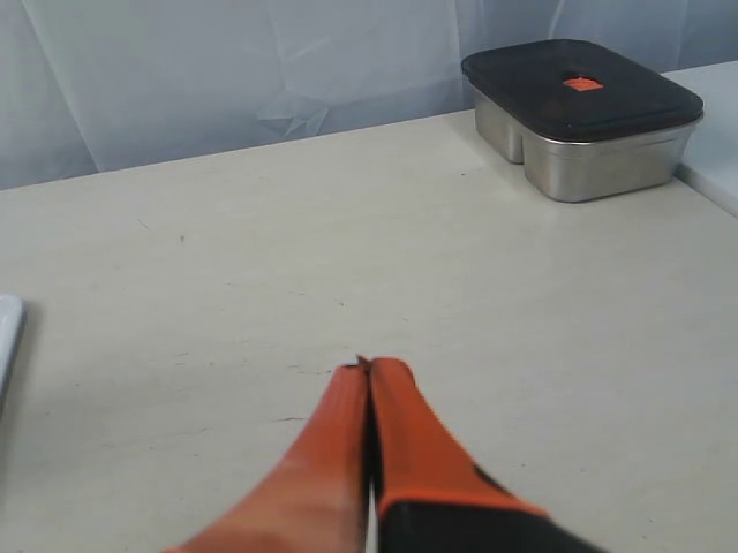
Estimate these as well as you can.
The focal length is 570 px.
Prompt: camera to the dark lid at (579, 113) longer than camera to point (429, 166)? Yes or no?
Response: No.

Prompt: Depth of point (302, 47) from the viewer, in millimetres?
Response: 662

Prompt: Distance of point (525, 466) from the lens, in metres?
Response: 0.296

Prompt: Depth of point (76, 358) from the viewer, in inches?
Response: 15.7

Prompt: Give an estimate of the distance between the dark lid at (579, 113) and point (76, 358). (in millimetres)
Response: 429

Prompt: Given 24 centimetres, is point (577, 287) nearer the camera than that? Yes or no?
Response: No.

